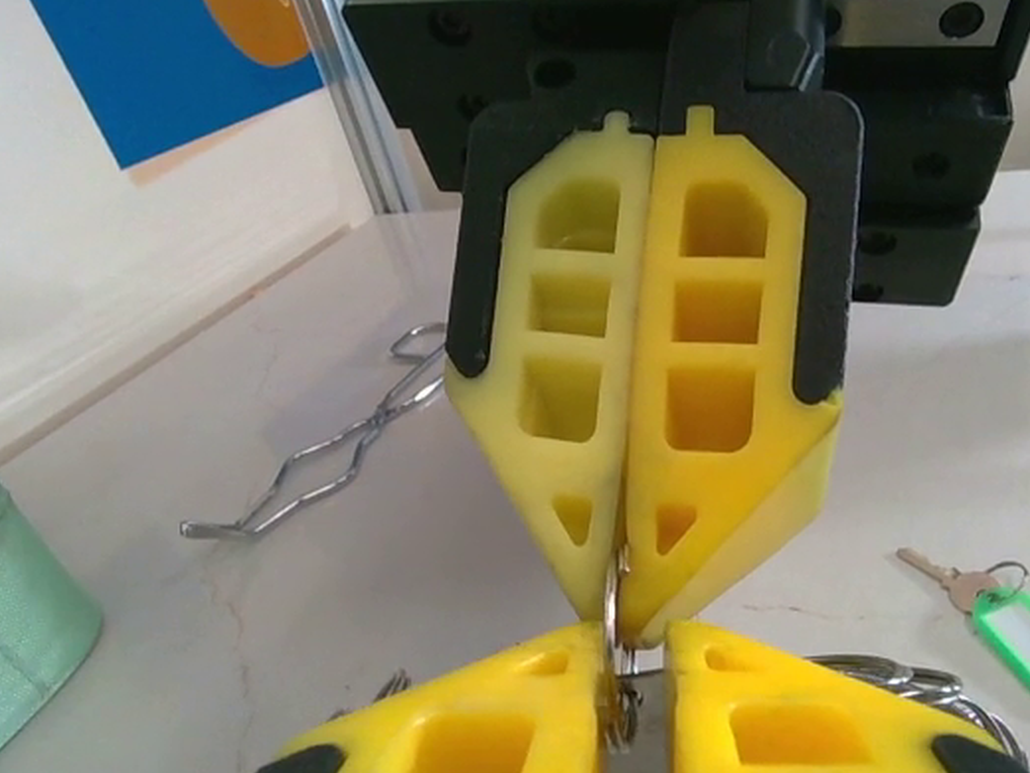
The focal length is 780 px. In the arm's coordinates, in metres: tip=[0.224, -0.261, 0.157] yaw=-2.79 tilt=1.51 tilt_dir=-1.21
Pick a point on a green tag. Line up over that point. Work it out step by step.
Green tag: pixel (1029, 639)
Going straight down, the gripper lands at: (636, 661)
Gap right in the picture ≈ 0.100 m
Gap up in the picture ≈ 0.111 m
Picture right, in the arm's axes = (cos(yaw), sin(yaw)) = (cos(-2.79), sin(-2.79)) = (-0.939, -0.344)
Picture up, in the arm's axes = (-sin(yaw), cos(yaw)) = (0.344, -0.939)
Move = gap right * picture right + gap up * picture up = 0.100 * (-0.939, -0.344) + 0.111 * (0.344, -0.939) = (-0.056, -0.139) m
New position = tip + move = (0.224, -0.261) + (-0.056, -0.139) = (0.168, -0.400) m
Distance to move = sqrt((-0.056)^2 + (-0.139)^2) = 0.150 m
Lined up already (within 0.02 m)? 0.150 >= 0.02, so no
